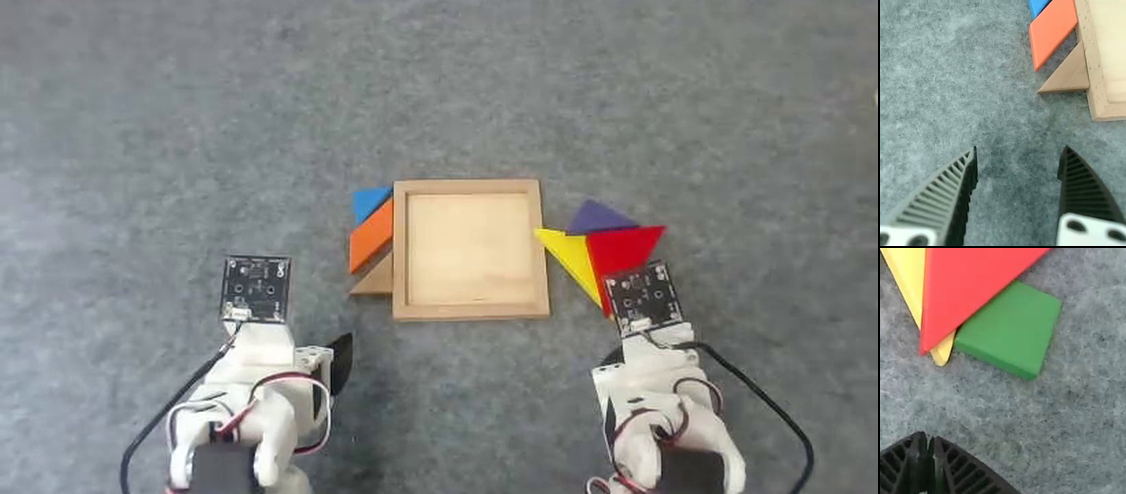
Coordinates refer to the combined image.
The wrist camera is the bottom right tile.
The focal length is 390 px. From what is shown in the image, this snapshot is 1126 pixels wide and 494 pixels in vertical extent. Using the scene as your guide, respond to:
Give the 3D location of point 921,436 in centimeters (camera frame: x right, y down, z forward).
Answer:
(-2.6, 2.1, 12.3)

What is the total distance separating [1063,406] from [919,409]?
0.060 metres

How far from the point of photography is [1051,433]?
0.163 metres

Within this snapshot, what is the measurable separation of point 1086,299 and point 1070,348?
0.024 metres

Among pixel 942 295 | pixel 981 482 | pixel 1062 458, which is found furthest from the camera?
pixel 1062 458

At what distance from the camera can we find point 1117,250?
0.193 metres

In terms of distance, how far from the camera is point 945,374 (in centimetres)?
15.4

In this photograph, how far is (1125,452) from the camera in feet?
0.565

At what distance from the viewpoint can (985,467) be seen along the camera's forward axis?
4.38 inches

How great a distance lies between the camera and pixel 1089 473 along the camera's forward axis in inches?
6.50

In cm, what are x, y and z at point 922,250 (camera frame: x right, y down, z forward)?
(-3.0, -4.6, 14.6)

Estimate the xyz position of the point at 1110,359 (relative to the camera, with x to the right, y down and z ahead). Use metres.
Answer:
(0.047, -0.005, 0.180)

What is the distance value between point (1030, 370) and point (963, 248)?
0.054m

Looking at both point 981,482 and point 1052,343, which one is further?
point 1052,343

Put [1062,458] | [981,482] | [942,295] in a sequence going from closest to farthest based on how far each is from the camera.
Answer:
[981,482], [942,295], [1062,458]

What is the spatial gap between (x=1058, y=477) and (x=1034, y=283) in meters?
0.083

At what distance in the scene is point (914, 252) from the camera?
0.145m

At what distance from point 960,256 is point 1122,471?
0.109 m

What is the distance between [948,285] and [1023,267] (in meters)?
0.031

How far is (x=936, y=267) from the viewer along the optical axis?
14.2 centimetres

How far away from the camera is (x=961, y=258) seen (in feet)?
0.479

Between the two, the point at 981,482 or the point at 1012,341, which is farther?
the point at 1012,341

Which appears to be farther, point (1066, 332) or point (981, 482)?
point (1066, 332)
